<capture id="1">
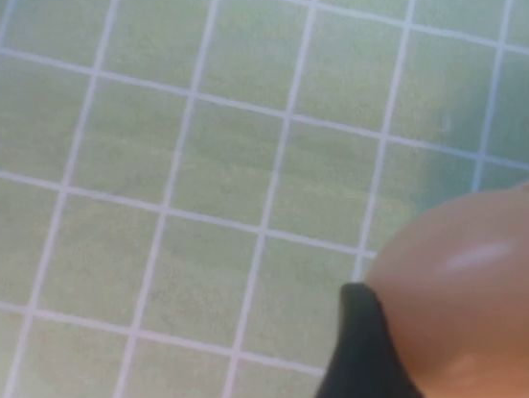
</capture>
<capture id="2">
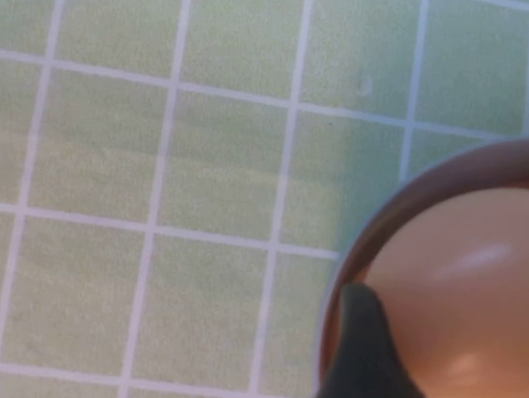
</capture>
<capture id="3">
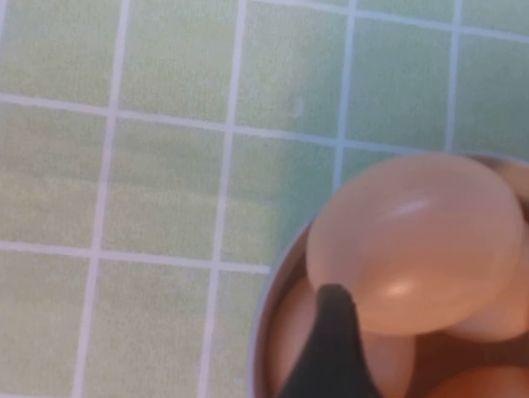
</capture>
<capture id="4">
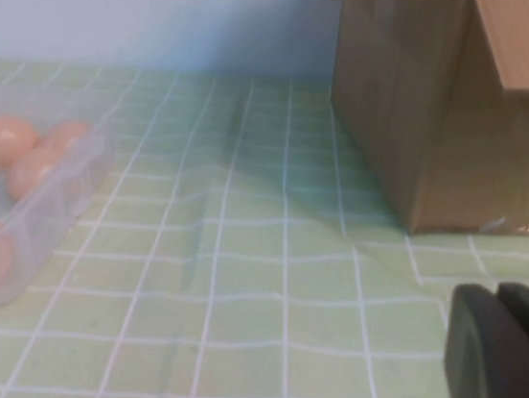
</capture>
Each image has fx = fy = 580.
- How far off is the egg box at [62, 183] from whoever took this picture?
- Approx. 37.9 centimeters
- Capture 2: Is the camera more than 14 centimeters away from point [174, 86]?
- Yes
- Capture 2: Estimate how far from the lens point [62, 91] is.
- Approx. 19.0 centimeters
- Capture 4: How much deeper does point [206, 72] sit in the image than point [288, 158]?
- Approx. 17.6 centimeters
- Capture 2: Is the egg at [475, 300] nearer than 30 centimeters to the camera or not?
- Yes
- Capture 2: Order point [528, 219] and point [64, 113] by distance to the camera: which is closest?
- Point [528, 219]
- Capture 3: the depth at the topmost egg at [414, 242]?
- Approx. 13.0 centimeters
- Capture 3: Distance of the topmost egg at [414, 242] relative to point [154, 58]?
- Approx. 11.8 centimeters
